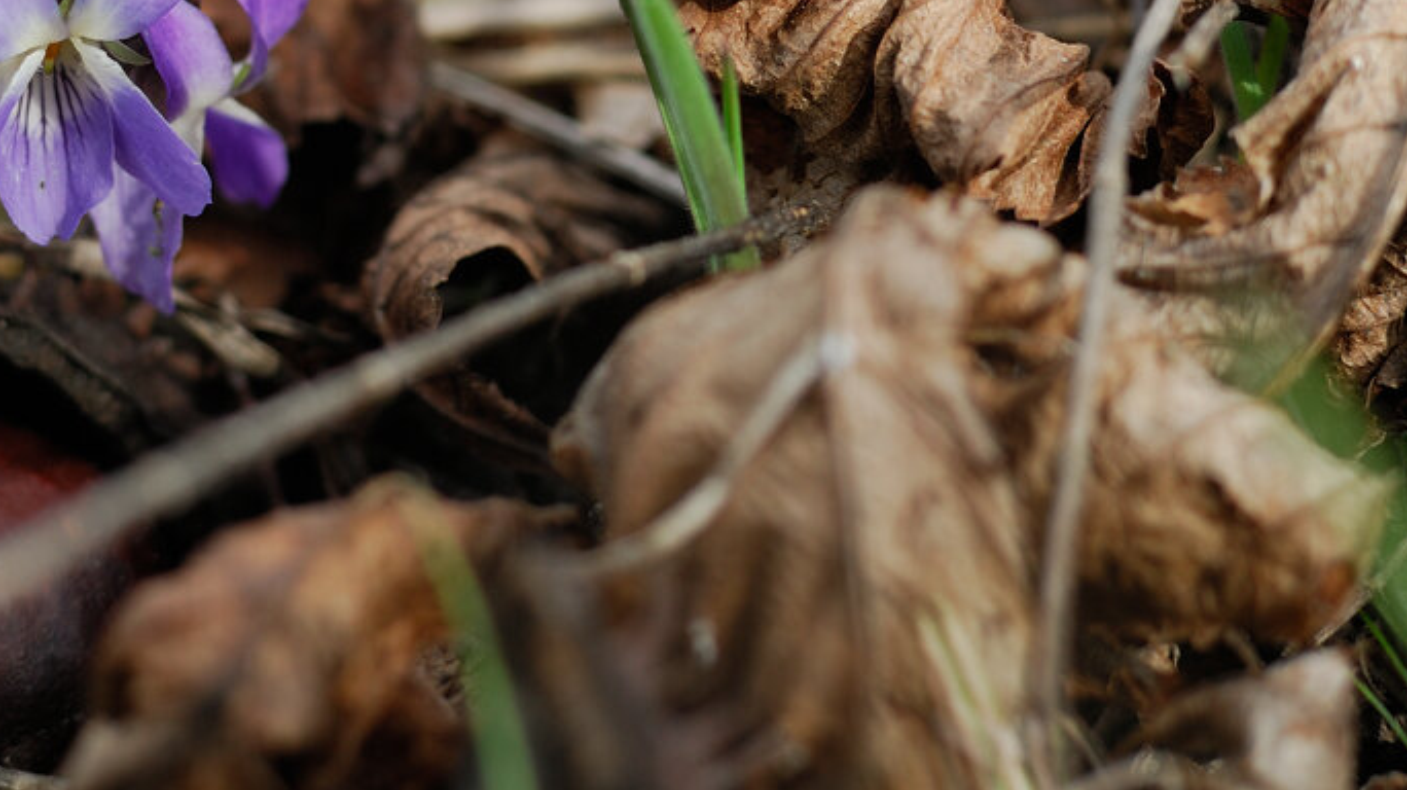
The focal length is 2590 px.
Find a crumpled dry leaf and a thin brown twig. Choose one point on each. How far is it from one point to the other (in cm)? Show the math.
Crumpled dry leaf: pixel (932, 498), depth ~ 12.0 cm
Thin brown twig: pixel (1109, 184), depth ~ 13.0 cm
Difference in the image plane ~ 1.8 cm
Depth difference = 13.0 - 12.0 = 1.0 cm
Distance = sqrt(difference in the image plane**2 + depth difference**2) = sqrt(1.8**2 + 1.0**2) = 2.1 cm
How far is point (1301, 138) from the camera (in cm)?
14.4
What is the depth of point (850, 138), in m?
0.163
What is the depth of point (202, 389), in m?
0.175
